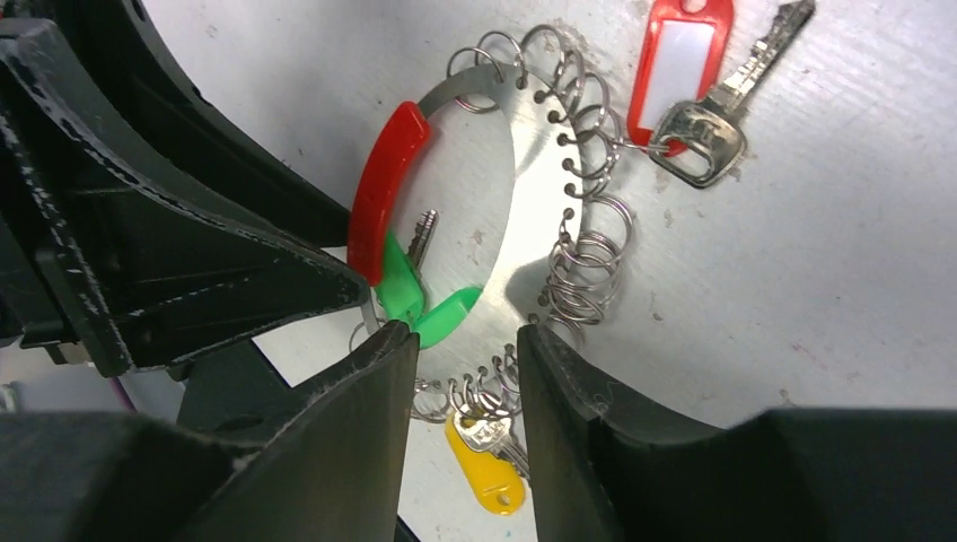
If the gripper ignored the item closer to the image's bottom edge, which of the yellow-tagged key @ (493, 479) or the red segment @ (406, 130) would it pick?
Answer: the red segment
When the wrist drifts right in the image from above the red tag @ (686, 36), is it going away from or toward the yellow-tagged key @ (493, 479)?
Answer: away from
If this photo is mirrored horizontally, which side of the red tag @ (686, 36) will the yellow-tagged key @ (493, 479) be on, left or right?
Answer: right
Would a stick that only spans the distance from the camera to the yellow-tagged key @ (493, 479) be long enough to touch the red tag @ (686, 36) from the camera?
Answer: yes
